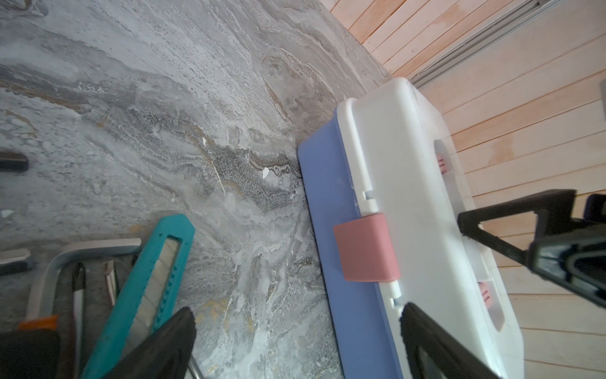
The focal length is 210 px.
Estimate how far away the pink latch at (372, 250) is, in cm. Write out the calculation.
Actual span ~ 4.8 cm
Endpoints: (340, 259), (392, 245)
Apparent span = sqrt((392 - 340)**2 + (259 - 245)**2) = 54 px
Distance from the camera = focal length * actual span / apparent span = 210 * 4.8 / 54 = 18.7 cm
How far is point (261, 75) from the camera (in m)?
0.253
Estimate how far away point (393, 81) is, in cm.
17.2
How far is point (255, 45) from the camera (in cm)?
26.0
